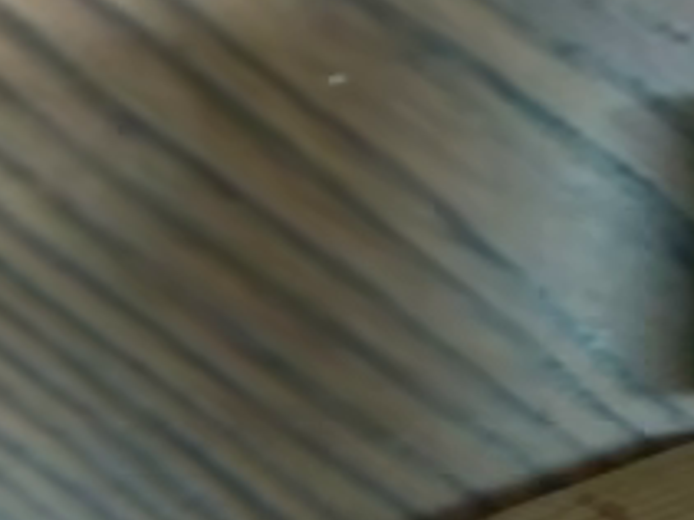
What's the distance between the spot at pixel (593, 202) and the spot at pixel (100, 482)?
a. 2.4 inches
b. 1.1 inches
a.
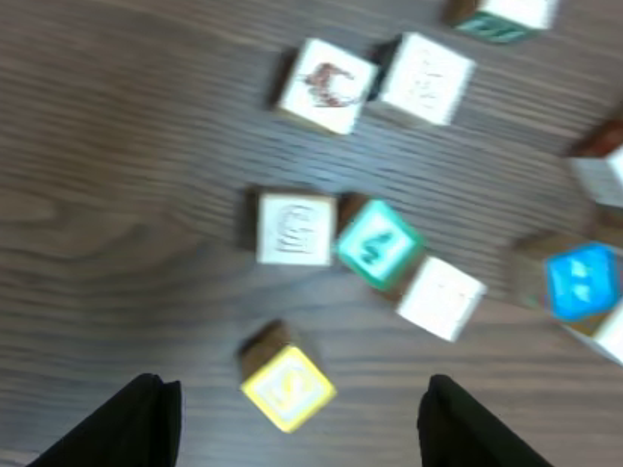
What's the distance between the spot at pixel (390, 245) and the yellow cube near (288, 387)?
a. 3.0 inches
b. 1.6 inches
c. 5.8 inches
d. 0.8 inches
a.
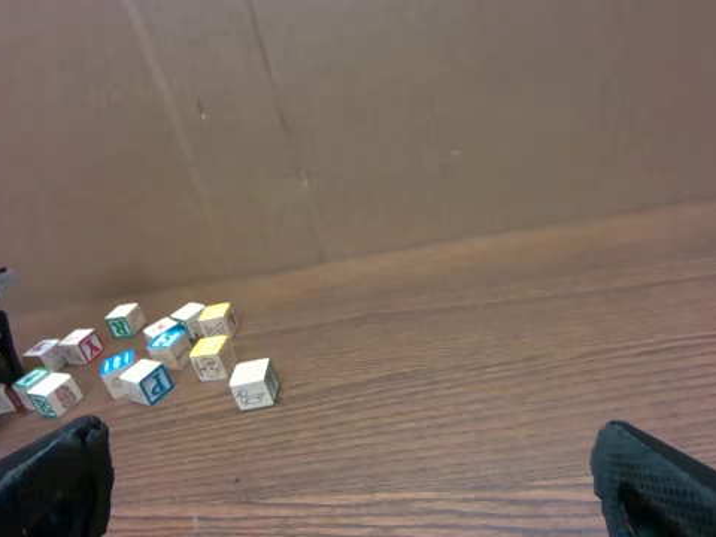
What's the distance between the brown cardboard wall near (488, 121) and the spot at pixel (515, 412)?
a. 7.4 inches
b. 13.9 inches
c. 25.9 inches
b.
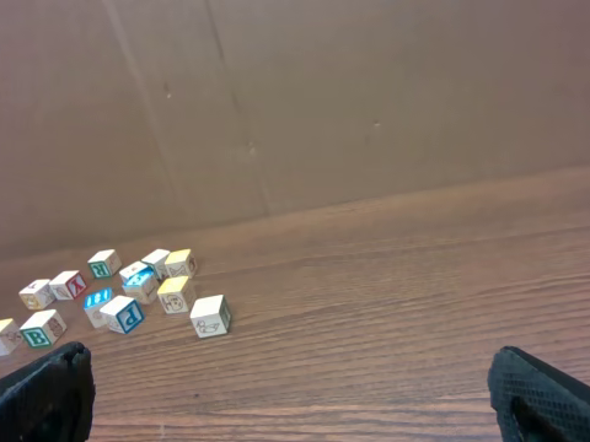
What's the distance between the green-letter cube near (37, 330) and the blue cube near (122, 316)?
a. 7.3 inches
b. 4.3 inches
b.
